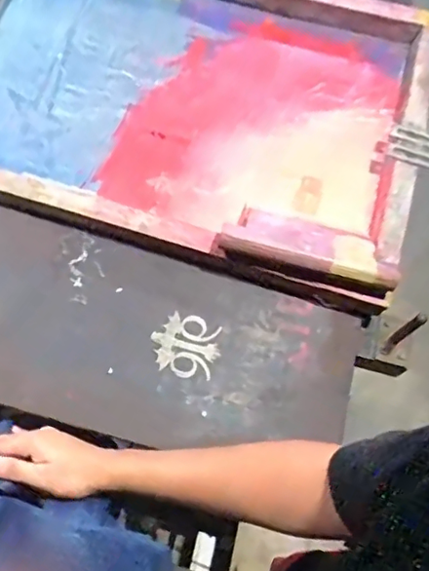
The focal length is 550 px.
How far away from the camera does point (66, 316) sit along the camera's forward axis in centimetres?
63.5

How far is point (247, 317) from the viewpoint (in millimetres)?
663

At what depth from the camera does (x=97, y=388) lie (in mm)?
621

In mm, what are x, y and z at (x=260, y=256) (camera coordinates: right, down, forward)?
(51, -32, 640)

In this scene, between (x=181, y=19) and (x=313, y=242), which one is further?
(x=181, y=19)

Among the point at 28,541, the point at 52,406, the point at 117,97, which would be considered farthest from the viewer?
the point at 117,97

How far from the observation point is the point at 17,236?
65.8 centimetres

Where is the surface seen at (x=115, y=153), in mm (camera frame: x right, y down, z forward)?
(-136, -179, 750)

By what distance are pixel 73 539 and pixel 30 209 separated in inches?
14.99

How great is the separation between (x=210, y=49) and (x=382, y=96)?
253mm

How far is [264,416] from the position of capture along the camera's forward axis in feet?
2.021

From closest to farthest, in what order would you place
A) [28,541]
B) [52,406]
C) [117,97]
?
[28,541], [52,406], [117,97]

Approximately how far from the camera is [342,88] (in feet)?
2.641

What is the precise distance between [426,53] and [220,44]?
28.2 cm

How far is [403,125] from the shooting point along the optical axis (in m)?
0.757

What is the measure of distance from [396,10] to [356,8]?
0.054m

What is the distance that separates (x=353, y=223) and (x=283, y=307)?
16.6cm

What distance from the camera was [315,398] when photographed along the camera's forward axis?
0.636 m

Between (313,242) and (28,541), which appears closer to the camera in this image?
(28,541)

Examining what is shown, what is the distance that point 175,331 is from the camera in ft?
2.115

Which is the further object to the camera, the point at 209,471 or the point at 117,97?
the point at 117,97

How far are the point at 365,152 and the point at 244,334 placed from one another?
31.5 centimetres

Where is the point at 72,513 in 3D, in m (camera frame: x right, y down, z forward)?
(-0.139, 0.225, 0.520)
